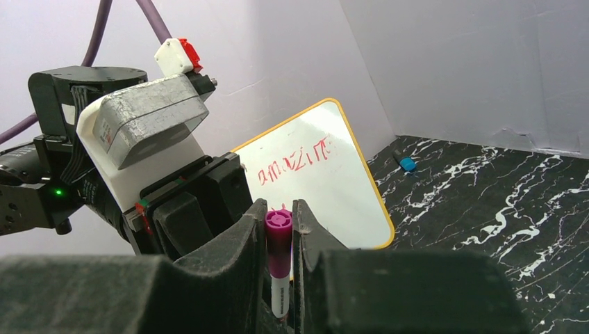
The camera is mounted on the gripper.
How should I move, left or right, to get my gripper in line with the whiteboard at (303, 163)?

right

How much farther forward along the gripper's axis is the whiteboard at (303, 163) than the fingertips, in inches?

11.0

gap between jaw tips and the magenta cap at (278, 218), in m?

0.021

